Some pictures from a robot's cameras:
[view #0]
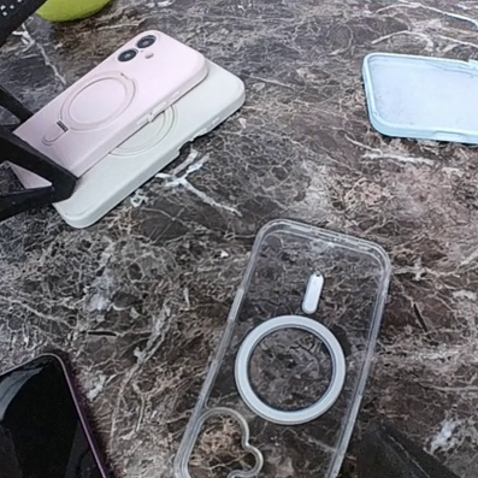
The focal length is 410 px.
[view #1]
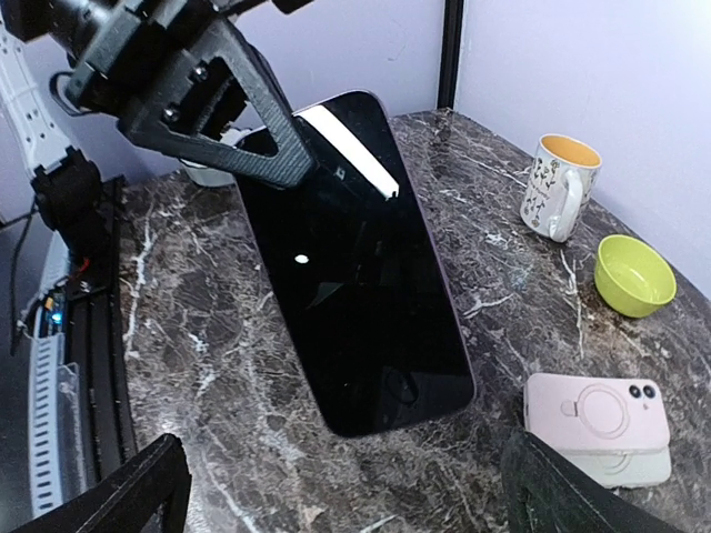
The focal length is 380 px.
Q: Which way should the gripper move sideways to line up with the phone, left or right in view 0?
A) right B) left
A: B
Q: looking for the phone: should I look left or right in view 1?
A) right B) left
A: A
